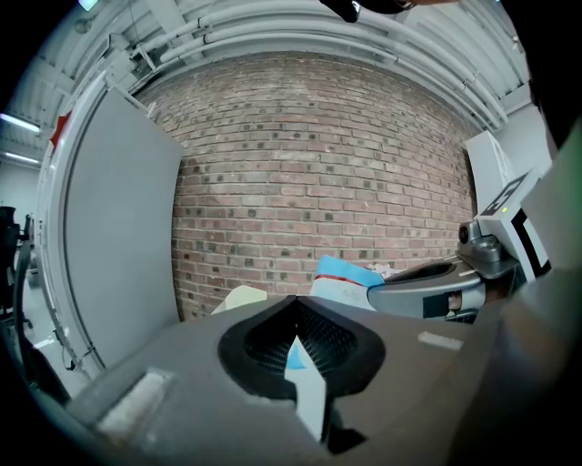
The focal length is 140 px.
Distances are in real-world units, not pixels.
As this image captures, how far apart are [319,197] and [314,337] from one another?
58.8 cm

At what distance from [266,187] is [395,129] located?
0.853 m

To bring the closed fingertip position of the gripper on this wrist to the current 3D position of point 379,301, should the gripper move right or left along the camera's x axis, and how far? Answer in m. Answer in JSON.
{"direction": "right", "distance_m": 0.076}

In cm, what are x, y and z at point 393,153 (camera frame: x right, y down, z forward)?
(56.2, -43.5, 61.0)

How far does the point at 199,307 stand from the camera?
61.2 centimetres

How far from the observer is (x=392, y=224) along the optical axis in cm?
61.5

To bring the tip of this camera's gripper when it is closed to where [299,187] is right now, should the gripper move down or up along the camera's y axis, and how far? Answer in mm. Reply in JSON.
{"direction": "up", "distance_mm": 253}

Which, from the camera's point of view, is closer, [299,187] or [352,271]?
[352,271]

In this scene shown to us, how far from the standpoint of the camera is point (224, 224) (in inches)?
23.94

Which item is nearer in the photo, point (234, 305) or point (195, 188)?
point (234, 305)

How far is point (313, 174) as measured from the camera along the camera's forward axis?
1.998 ft

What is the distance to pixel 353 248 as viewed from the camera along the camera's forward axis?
615 millimetres

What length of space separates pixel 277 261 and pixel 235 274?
21.5 centimetres

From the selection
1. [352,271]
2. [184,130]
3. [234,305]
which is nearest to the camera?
[352,271]

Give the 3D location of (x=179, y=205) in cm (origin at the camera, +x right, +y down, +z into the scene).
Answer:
(-60.6, -13.5, 60.4)

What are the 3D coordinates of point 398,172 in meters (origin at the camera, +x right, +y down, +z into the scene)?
(0.579, -0.320, 0.612)

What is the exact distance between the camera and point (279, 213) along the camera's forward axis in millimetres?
610

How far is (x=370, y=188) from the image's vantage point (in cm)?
61.2

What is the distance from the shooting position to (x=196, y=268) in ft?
1.999

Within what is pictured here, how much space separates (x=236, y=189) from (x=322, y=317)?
0.653 m

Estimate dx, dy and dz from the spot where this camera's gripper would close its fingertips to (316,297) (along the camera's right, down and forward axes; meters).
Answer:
(0.011, 0.001, -0.004)

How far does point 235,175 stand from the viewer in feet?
1.987

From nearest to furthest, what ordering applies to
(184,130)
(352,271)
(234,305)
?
(352,271) < (234,305) < (184,130)

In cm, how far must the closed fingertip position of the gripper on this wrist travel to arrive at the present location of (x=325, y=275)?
4.5

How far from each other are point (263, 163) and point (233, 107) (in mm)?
441

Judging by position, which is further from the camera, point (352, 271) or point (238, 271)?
point (238, 271)

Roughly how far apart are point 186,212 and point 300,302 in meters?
0.767
